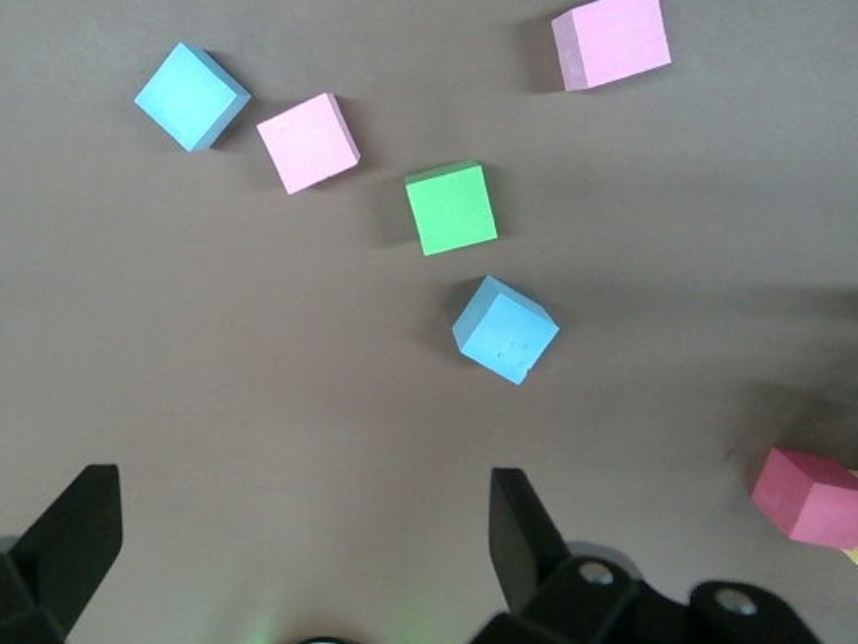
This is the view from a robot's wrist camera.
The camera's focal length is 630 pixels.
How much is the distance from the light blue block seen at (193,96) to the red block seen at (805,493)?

The distance of the light blue block seen at (193,96) from the red block seen at (805,493) is about 62.3 cm.

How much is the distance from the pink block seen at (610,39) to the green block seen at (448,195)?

The distance of the pink block seen at (610,39) from the green block seen at (448,195) is about 16.5 cm.

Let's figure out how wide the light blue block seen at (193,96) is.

From the image, the width of the light blue block seen at (193,96) is estimated at 6.5 cm.

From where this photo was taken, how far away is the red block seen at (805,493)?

The red block seen at (805,493) sits 54.8 cm from the camera.

